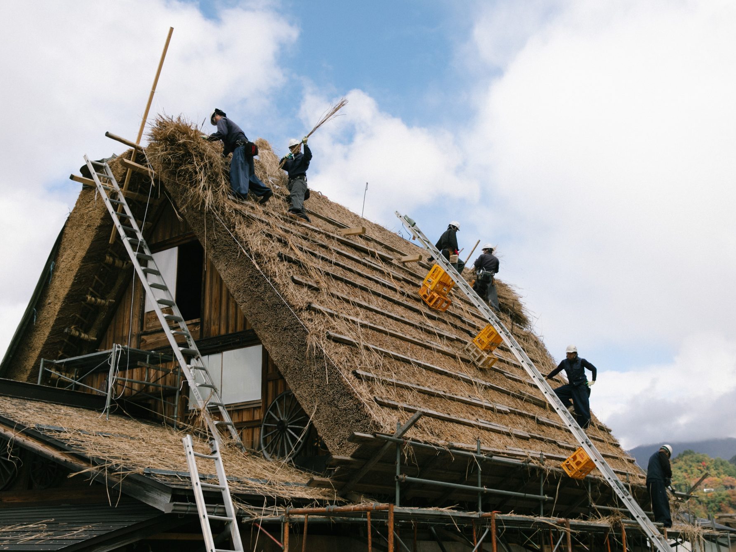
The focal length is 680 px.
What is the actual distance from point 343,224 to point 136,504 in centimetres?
546

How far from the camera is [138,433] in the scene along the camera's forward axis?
6822 mm

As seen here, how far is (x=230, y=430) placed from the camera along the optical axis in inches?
274

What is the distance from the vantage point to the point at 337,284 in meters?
7.50

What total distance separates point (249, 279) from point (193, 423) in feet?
6.43

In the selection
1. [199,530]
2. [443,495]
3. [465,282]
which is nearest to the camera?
[199,530]

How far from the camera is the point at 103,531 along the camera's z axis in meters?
4.94

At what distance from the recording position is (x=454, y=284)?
30.7 feet

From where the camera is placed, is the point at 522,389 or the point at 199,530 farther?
the point at 522,389

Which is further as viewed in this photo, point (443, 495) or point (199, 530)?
point (443, 495)

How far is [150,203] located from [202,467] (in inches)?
184

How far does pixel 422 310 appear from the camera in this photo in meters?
8.77

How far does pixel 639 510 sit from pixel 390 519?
3153 millimetres

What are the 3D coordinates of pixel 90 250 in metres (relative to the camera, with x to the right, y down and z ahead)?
(-3.69, -0.34, 9.17)

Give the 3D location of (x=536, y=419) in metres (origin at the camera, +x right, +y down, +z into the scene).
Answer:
(2.05, 1.75, 8.24)

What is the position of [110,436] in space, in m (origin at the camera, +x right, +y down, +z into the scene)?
(-2.31, 1.44, 6.17)

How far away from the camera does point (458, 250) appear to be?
11.1 metres

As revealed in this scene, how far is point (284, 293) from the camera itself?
6.52m

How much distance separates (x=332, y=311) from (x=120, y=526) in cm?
266

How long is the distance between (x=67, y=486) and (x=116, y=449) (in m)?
1.09

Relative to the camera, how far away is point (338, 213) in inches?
437

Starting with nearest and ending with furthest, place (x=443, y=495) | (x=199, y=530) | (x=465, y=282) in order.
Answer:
(x=199, y=530)
(x=443, y=495)
(x=465, y=282)

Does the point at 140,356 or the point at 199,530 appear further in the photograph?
the point at 140,356
